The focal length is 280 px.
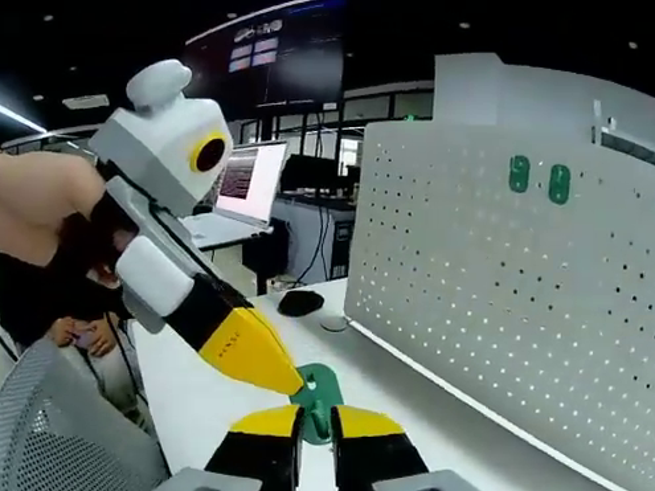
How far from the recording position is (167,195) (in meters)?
0.137

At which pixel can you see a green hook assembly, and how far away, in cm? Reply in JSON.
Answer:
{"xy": [319, 395], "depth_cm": 11.3}

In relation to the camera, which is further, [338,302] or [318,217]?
[318,217]

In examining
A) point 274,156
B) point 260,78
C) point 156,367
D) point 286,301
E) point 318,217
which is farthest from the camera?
point 318,217

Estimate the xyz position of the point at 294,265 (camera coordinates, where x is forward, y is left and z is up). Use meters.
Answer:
(2.702, 0.320, -0.192)

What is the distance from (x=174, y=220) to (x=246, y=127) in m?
5.554

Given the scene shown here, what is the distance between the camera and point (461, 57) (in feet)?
7.576

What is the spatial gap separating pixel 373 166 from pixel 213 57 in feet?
2.116

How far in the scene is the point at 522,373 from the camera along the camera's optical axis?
0.264 meters

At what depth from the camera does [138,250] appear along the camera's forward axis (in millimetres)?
89

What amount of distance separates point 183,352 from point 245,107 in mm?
599

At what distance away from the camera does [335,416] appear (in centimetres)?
9.0

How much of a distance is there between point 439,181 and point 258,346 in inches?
13.30

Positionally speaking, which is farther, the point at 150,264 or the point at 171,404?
the point at 171,404

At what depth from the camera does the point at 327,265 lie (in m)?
2.458

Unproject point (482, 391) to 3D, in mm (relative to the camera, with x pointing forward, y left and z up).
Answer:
(309, -221, -196)

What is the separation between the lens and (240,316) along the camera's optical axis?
10.2cm

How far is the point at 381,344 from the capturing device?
46.6 centimetres
